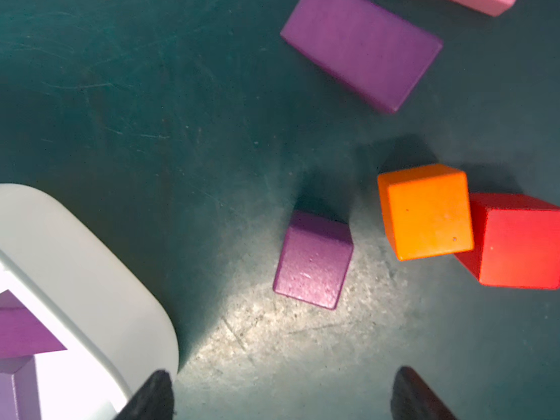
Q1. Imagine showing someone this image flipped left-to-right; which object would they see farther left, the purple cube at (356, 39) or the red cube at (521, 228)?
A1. the red cube

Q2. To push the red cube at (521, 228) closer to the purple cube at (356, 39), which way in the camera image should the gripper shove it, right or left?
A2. left

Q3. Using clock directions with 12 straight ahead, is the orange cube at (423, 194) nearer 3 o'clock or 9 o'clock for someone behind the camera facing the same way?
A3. 3 o'clock

